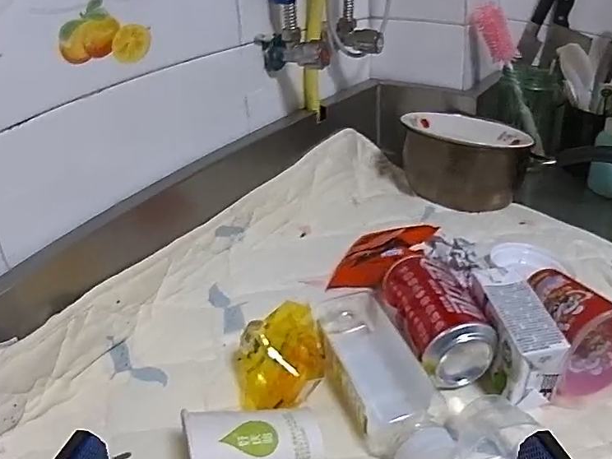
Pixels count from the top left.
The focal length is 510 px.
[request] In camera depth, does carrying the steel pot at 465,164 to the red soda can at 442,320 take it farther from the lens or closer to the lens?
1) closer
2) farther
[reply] 1) closer
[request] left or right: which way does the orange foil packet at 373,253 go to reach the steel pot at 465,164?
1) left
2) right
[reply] 2) right
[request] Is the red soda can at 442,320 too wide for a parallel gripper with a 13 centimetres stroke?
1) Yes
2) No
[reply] 2) No
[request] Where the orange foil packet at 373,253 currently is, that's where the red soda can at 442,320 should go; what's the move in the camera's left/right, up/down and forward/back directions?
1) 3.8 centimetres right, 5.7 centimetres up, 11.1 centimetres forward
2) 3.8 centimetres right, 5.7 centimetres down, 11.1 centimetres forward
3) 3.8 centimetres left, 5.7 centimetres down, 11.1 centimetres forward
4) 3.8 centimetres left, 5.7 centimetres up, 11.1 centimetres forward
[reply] 4) 3.8 centimetres left, 5.7 centimetres up, 11.1 centimetres forward
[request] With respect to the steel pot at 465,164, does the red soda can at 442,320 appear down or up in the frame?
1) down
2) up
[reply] 1) down
